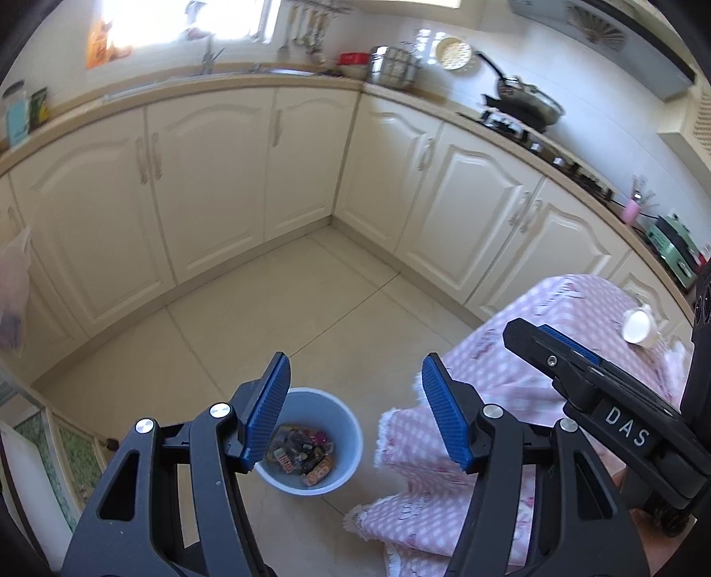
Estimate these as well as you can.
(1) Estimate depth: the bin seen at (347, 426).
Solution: 57.4 centimetres
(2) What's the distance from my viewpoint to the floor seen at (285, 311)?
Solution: 103.1 centimetres
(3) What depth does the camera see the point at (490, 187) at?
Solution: 84.0 centimetres
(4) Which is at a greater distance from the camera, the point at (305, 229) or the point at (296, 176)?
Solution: the point at (305, 229)
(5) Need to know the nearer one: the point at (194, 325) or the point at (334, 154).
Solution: the point at (194, 325)
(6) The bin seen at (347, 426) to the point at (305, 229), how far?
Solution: 100.6 centimetres
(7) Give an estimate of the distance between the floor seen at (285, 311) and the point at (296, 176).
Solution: 54.7 centimetres
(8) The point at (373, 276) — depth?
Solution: 128.0 centimetres
